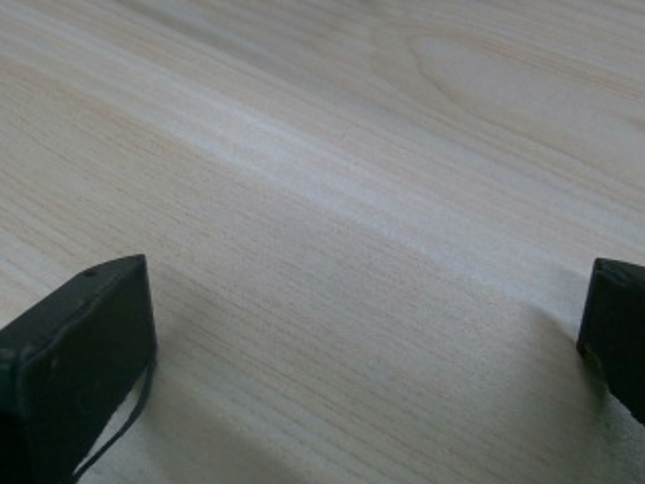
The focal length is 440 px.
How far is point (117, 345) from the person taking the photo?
7.2cm

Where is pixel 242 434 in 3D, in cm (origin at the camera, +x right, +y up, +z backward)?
(-1.6, -3.9, -9.0)

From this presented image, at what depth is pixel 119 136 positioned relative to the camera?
12.6cm

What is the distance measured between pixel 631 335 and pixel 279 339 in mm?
67

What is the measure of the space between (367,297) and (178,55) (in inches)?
3.92

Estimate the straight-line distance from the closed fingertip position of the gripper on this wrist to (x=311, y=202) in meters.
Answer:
0.021

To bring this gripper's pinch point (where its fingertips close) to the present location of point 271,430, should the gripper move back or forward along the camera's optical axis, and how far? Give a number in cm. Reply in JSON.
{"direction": "back", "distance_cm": 2.2}

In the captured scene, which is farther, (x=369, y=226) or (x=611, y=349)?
(x=369, y=226)

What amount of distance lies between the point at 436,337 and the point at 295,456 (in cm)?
3.9

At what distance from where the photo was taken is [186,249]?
0.109 metres

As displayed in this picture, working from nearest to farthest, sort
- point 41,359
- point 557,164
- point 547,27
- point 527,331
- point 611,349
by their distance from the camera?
point 41,359 < point 611,349 < point 527,331 < point 557,164 < point 547,27

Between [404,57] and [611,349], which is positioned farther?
[404,57]

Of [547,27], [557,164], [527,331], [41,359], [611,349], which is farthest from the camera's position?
[547,27]

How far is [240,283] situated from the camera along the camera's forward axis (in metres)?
0.105

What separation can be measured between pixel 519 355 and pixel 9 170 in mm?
139

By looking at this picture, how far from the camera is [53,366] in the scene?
0.189ft

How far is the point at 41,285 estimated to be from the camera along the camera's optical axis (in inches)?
4.13

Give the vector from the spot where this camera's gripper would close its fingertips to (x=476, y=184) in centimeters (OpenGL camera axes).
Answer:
(3.2, 2.2, -0.5)

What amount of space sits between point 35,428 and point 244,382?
0.146 feet

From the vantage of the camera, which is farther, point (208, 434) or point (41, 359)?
point (208, 434)

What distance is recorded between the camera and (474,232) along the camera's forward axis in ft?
0.361

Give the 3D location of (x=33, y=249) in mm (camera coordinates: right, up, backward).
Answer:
(-72, -2, -109)

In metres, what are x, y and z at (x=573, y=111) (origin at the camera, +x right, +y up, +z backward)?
(0.074, 0.039, -0.128)

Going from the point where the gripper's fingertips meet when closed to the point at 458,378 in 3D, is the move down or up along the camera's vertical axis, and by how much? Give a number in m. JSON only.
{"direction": "down", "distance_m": 0.023}

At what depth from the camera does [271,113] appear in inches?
5.07

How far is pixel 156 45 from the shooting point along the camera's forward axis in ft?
0.468

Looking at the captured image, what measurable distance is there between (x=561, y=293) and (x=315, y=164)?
0.070 metres
